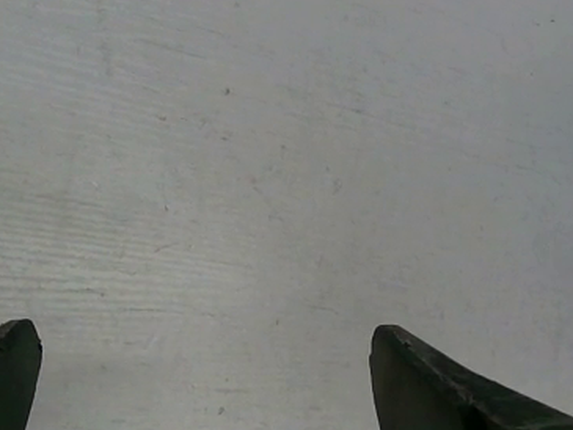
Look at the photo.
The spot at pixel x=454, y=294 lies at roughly 0.332 m from the camera.
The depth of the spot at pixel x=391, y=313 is 0.307 m.
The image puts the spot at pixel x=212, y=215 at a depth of 0.263 m.
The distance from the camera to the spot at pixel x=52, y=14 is 0.239 m.
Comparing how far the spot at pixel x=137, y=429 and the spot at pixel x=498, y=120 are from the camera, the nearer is the spot at pixel x=137, y=429.
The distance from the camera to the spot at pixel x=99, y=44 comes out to 0.248 m.
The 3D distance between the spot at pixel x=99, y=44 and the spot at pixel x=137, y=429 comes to 0.154 m.
